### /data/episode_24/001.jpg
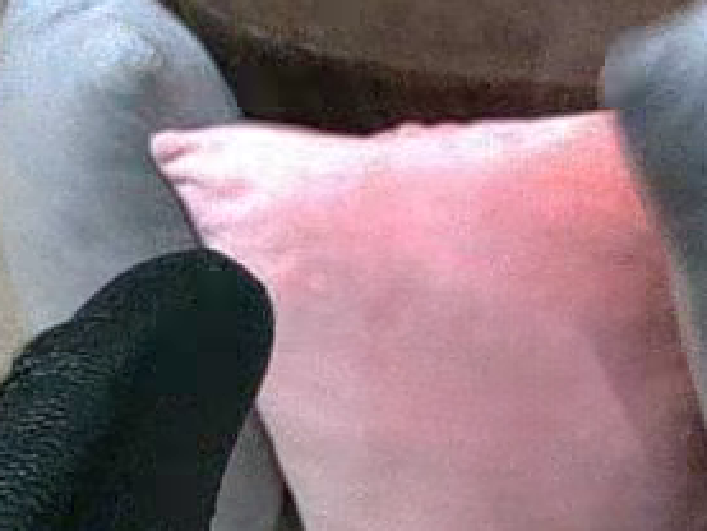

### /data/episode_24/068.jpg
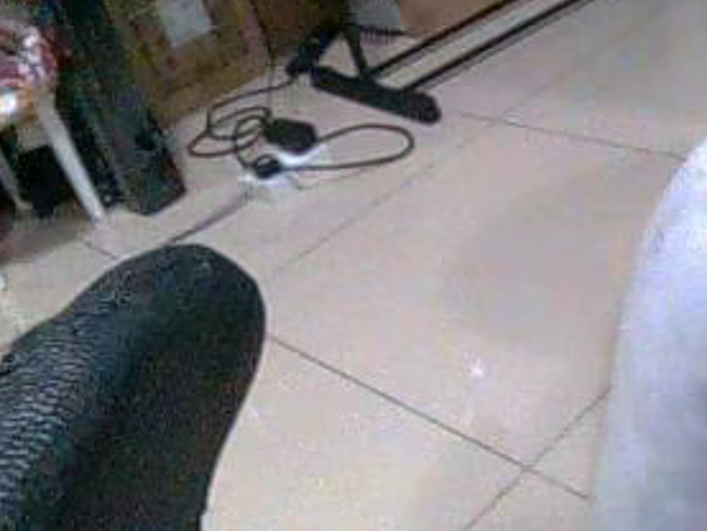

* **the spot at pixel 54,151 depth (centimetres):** 170.9
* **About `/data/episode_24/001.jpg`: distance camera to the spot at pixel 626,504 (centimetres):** 46.1
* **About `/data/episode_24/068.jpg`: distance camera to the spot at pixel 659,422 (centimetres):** 63.5
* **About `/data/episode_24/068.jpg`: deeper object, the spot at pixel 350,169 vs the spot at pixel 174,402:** spot at pixel 350,169
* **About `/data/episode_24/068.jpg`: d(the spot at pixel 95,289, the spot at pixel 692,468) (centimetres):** 58.5
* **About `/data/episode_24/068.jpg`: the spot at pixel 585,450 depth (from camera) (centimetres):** 99.0
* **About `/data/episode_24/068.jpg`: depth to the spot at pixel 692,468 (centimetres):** 61.6
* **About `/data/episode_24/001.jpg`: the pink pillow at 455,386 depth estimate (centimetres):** 45.8
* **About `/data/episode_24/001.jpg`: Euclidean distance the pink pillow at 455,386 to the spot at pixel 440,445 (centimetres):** 3.3
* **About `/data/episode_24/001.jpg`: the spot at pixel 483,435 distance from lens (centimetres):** 46.2
